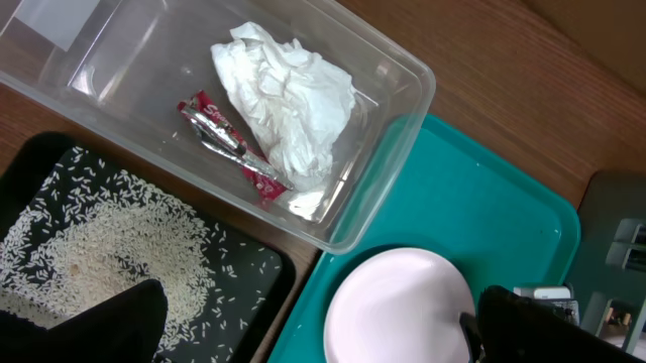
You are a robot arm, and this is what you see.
The left/right displacement of the red wrapper @ (270,188) relative to the tool tip is 5.7 centimeters left.
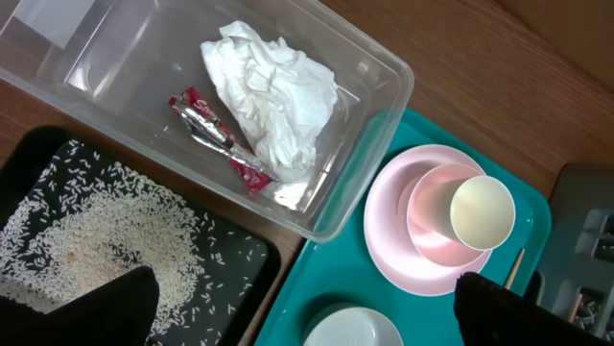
The left/right displacement of the pale-pink plate @ (423,278) relative to the tool tip is 14.6 centimeters right.
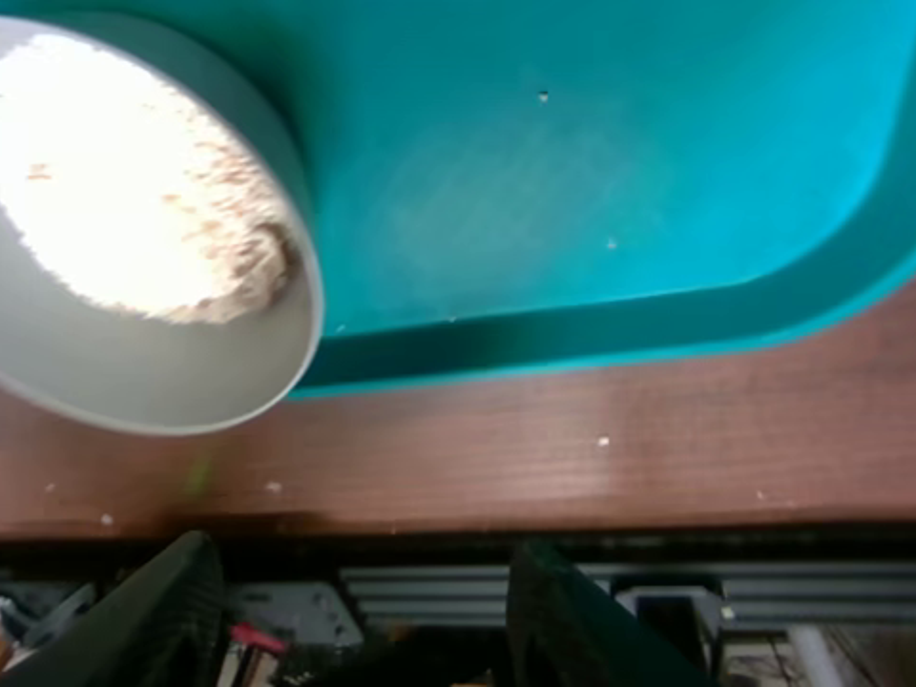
The left/right displacement of the rice @ (142,201) relative to the tool tip is 6.4 centimeters left.
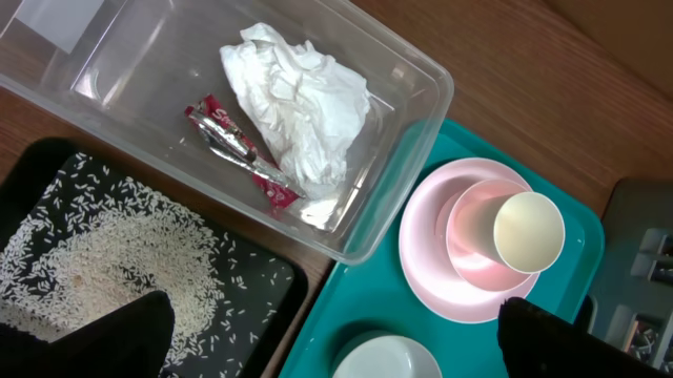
The left/right displacement of the red wrapper @ (281,195) relative to the tool tip is 5.7 centimeters left.
